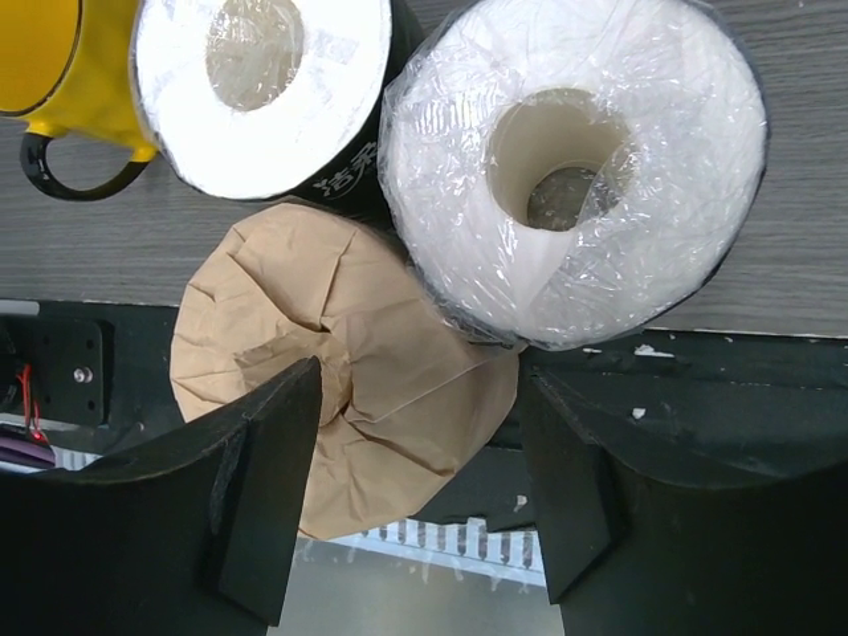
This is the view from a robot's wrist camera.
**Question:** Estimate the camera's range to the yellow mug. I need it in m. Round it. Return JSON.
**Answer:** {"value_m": 0.22}

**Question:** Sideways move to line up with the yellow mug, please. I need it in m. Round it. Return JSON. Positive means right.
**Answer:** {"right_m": -0.14}

